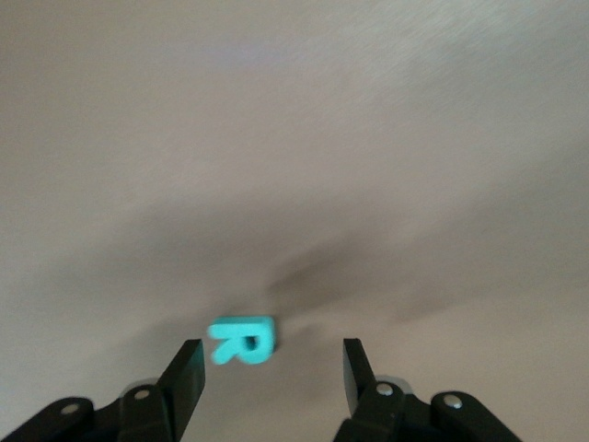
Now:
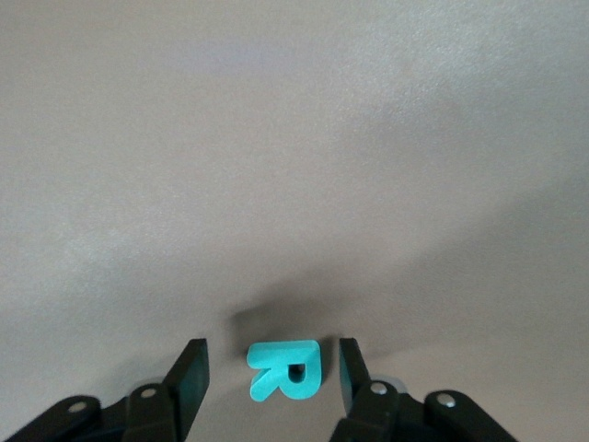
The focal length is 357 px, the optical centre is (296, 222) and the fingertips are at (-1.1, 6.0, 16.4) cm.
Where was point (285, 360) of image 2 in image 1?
[243, 332]
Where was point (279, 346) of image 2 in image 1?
[237, 321]
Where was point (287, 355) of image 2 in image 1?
[244, 329]
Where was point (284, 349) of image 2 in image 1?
[242, 323]
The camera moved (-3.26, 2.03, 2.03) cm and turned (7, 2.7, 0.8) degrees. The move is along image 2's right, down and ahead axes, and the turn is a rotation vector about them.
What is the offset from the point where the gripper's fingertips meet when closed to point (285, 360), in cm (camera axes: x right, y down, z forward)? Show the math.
In image 1: (243, 332)
Lens distortion: small
With the camera's turn undone = (243, 332) rotated by (-7, -2.7, -0.8) degrees = (225, 384)
Shift in x = 225 − 285 = -60 px
Pixels from centre = 225 − 296 = -71 px
Depth = (focal length × move right − pixels from centre × move ahead) / shift = (357 × (-3.26) − (-71) × 2.03) / (-60) = (-1163.82 − (-144.13)) / (-60) = -1019.69 / (-60) = 17.0 cm
Right of the camera = (x − centre x) × depth / focal length = (285 − 296) × 17.0 / 357 = -0.5 cm
Down from the camera = (y − centre y) × depth / focal length = (360 − 222) × 17.0 / 357 = 6.6 cm
From the fingertips = (right, down, depth) − fingertips = (-0.5, 6.6, 17.0) − (-1.1, 6.0, 16.4) = (0.6, 0.6, 0.6) cm
Would closing now pinch that exact spot? maybe
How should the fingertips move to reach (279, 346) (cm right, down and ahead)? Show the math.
In image 1: (237, 321)
Lens distortion: small
With the camera's turn undone = (237, 321) rotated by (-7, -2.7, -0.8) degrees = (218, 372)
Shift in x = 218 − 279 = -61 px
Pixels from centre = 218 − 296 = -78 px
Depth = (focal length × move right − pixels from centre × move ahead) / shift = (357 × (-3.26) − (-78) × 2.03) / (-61) = (-1163.82 − (-158.34)) / (-61) = -1005.48 / (-61) = 16.5 cm
Right of the camera = (x − centre x) × depth / focal length = (279 − 296) × 16.5 / 357 = -0.8 cm
Down from the camera = (y − centre y) × depth / focal length = (346 − 222) × 16.5 / 357 = 5.7 cm
From the fingertips = (right, down, depth) − fingertips = (-0.8, 5.7, 16.5) − (-1.1, 6.0, 16.4) = (0.3, -0.3, 0.1) cm
Would closing now pinch that exact spot? yes
